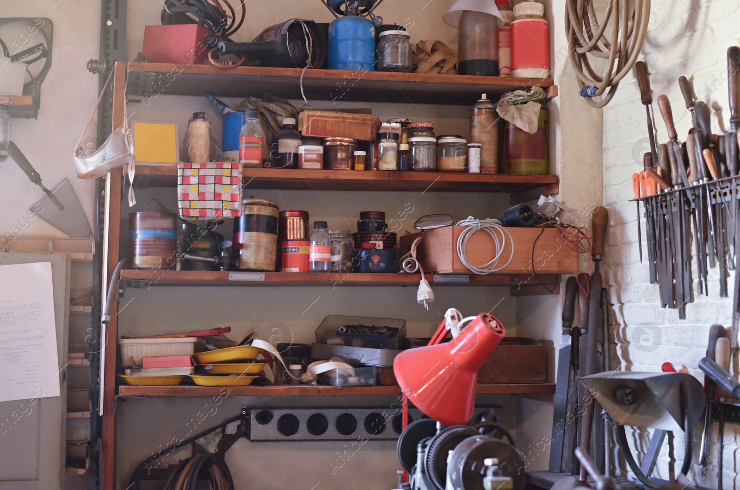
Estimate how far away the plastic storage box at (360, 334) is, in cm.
264.3
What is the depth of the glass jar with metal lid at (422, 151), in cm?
260.2
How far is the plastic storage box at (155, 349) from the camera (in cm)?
247.7
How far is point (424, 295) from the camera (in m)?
2.461
